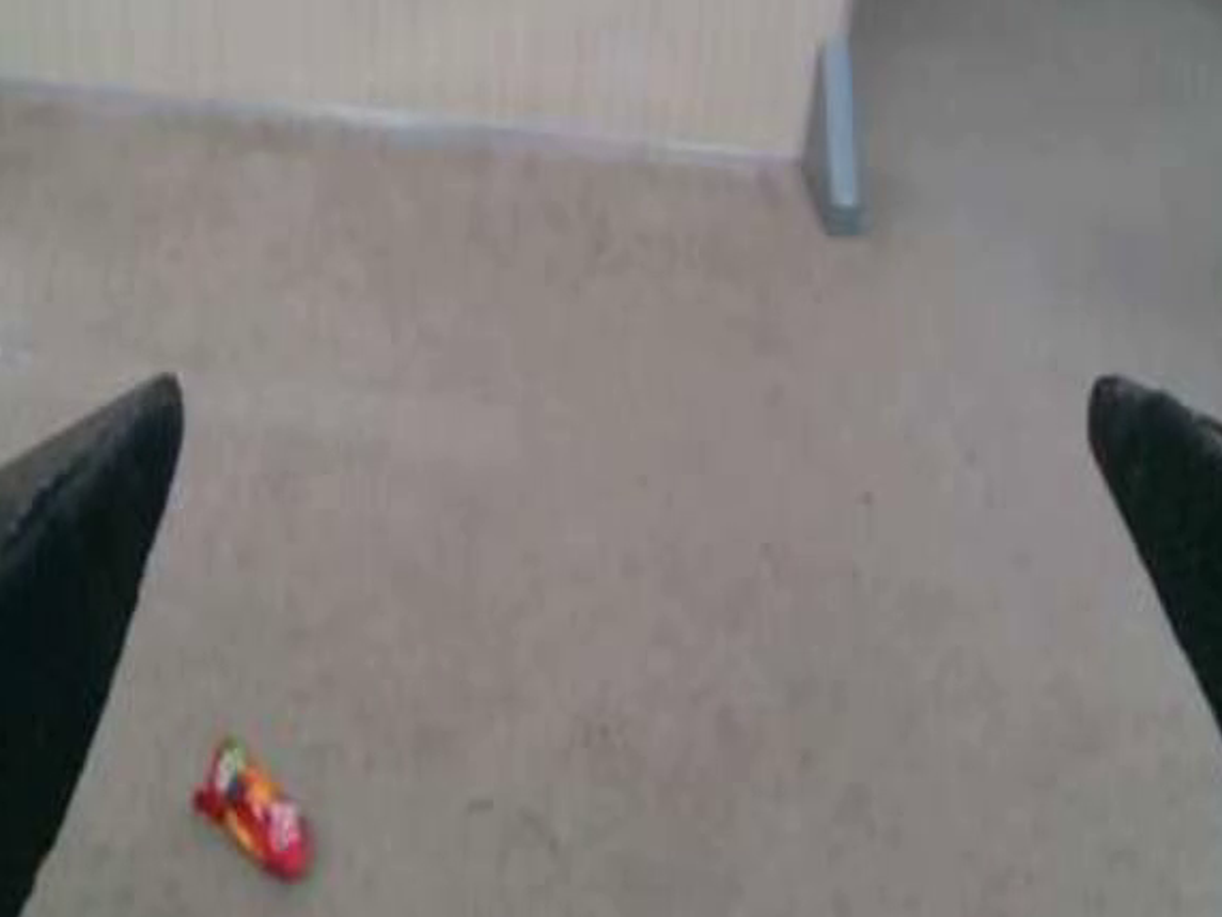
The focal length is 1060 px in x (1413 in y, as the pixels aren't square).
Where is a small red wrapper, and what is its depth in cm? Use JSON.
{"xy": [253, 809], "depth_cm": 49.6}
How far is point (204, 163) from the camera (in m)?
1.024
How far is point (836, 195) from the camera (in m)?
1.057
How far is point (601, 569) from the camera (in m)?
0.654
